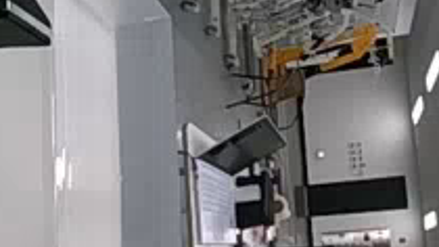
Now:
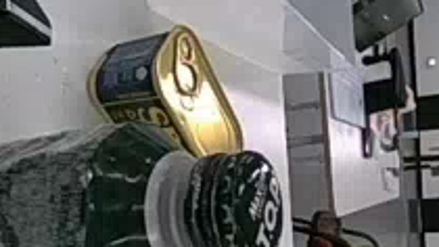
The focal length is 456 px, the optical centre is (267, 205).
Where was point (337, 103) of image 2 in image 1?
[205, 229]
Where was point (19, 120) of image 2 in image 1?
out of view
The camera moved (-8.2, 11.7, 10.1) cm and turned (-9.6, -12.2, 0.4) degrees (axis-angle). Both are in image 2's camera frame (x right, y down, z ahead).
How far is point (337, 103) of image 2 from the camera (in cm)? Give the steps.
Match in image 1: (205, 229)
Lens distortion: small
Corrected for the turn = (205, 229) rotated by (9.6, 12.2, -0.4) degrees = (303, 152)
Parallax in y = 152 - 103 = 49 px
Pixels from centre = 152 - 205 = -53 px
Depth = (focal length * move down - pixels from centre * move ahead) / parallax = (456 * 11.7 - (-53) * 10.1) / 49 = (5335.2 - (-535.3)) / 49 = 5870.5 / 49 = 119.8 cm
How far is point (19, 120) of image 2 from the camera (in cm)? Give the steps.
Match in image 1: out of view, so can't triangulate
Depth by eye: about 21.1 cm
